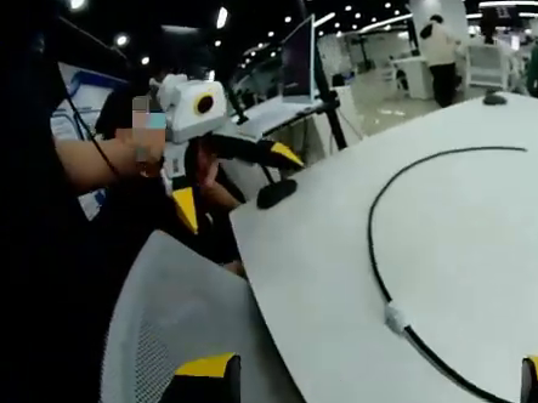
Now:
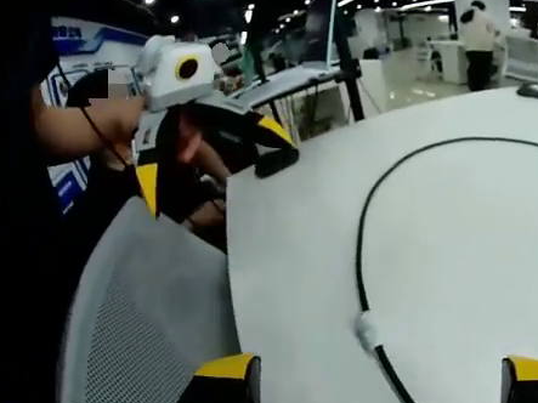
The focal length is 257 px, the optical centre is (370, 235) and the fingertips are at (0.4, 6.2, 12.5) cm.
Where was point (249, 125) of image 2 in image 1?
[262, 152]
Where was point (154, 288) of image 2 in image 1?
[188, 312]
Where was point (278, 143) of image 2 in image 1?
[291, 166]
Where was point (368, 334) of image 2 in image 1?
[396, 317]
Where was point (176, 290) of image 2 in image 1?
[208, 313]
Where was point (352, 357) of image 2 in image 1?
[383, 340]
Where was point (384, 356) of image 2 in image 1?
[414, 333]
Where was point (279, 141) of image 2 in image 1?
[292, 164]
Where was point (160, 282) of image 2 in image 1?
[193, 306]
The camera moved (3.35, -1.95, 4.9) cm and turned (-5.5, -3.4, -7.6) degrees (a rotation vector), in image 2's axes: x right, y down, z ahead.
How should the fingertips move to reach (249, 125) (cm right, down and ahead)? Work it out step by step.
Same point in image 1: (262, 152)
Lens distortion: too large to triangulate
Depth: about 24.9 cm
Right of the camera: about -13.7 cm
Down from the camera: about -12.5 cm
From the fingertips = (right, down, depth) - fingertips = (-13.7, -12.5, 24.9) - (0.4, 6.2, 12.5) = (-14.1, -18.7, 12.4) cm
Between the fingers? no
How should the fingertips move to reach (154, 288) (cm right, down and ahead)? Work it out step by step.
Same point in image 1: (188, 312)
Lens distortion: too large to triangulate
Depth: about 20.6 cm
Right of the camera: about -23.9 cm
Down from the camera: about 5.8 cm
From the fingertips = (right, down, depth) - fingertips = (-23.9, 5.8, 20.6) - (0.4, 6.2, 12.5) = (-24.3, -0.4, 8.1) cm
Between the fingers? no
